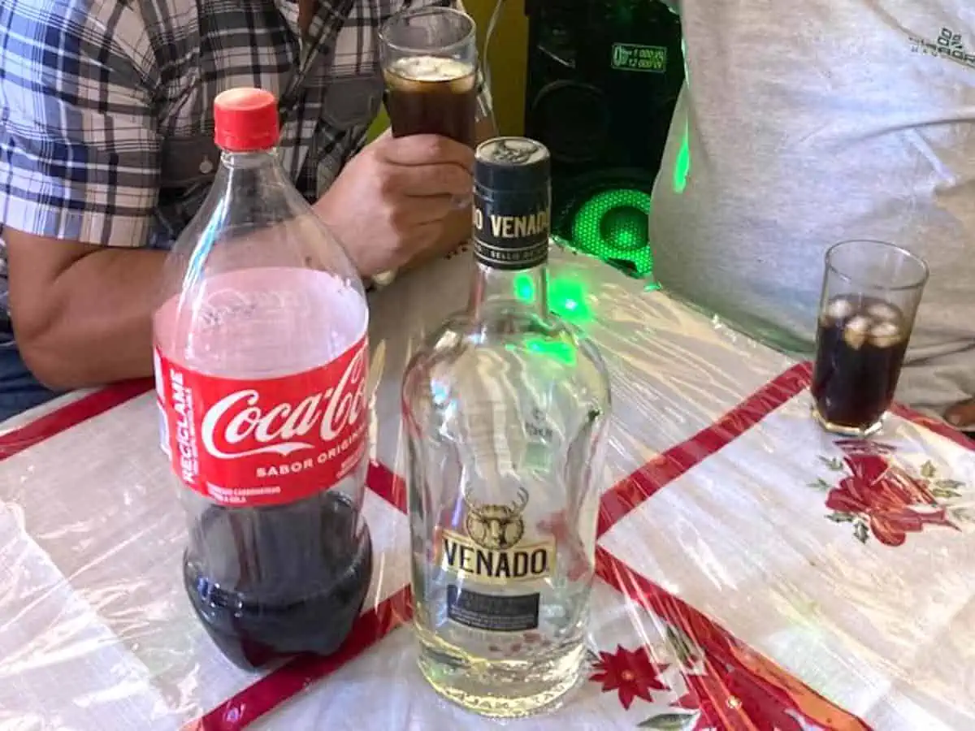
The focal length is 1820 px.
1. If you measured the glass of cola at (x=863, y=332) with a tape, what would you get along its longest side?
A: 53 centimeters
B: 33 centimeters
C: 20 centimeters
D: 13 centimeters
D: 13 centimeters
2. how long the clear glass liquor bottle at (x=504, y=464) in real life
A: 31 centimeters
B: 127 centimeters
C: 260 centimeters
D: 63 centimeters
A: 31 centimeters
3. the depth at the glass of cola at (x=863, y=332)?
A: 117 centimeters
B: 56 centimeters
A: 117 centimeters
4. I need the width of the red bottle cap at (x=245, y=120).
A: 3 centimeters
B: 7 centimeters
A: 3 centimeters
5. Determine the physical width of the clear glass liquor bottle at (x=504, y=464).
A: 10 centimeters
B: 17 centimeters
A: 10 centimeters
